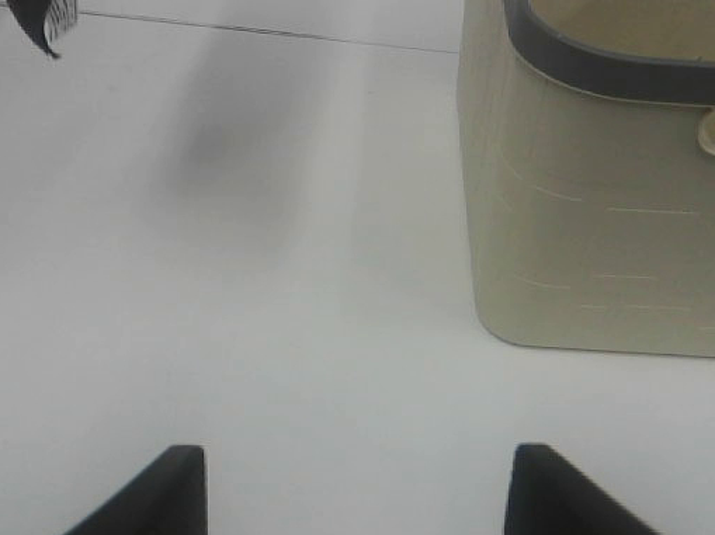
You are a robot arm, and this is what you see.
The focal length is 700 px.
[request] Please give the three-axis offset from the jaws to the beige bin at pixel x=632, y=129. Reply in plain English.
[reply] The fingertips need to go 126 mm right, 36 mm up and 217 mm forward.
